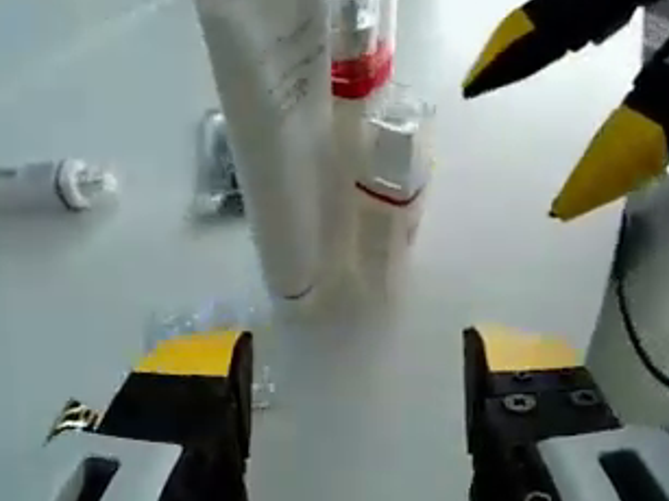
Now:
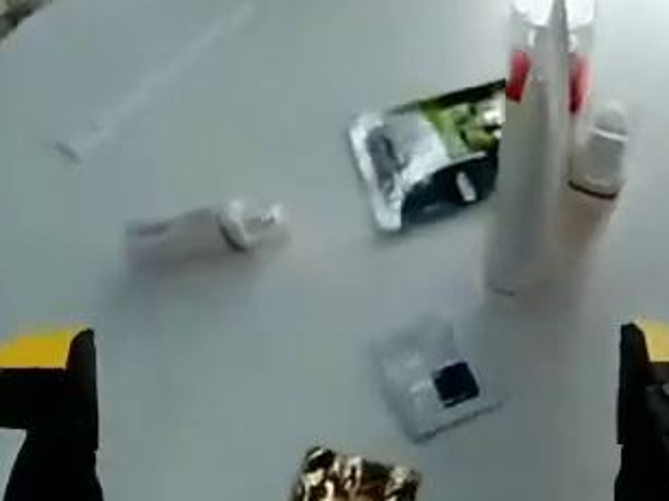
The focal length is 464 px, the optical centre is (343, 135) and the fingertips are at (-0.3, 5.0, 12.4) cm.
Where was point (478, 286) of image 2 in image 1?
[259, 280]
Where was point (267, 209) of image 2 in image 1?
[100, 173]
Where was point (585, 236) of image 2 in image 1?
[381, 246]
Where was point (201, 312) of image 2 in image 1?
[22, 260]
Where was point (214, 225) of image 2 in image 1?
[52, 179]
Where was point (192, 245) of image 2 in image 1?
[35, 195]
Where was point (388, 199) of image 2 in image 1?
[217, 185]
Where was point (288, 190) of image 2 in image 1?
[133, 162]
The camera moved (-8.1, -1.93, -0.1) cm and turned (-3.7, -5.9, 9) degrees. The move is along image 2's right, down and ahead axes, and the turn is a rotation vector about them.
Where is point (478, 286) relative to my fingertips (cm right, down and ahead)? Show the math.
Match in image 1: (259, 280)
Lens distortion: too large to triangulate
Depth by eye ~ 26.2 cm
Right of the camera ~ 8.2 cm
Down from the camera ~ 9.2 cm
Offset = (right, down, depth) - fingertips = (8.2, 9.2, 26.2) - (-0.3, 5.0, 12.4) = (8.5, 4.2, 13.8) cm
Between the fingers? no
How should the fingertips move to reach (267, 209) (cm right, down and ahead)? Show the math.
Match in image 1: (100, 173)
Lens distortion: too large to triangulate
Depth by eye ~ 30.8 cm
Right of the camera ~ -5.2 cm
Down from the camera ~ 5.0 cm
Offset = (right, down, depth) - fingertips = (-5.2, 5.0, 30.8) - (-0.3, 5.0, 12.4) = (-4.9, 0.0, 18.4) cm
Between the fingers? no
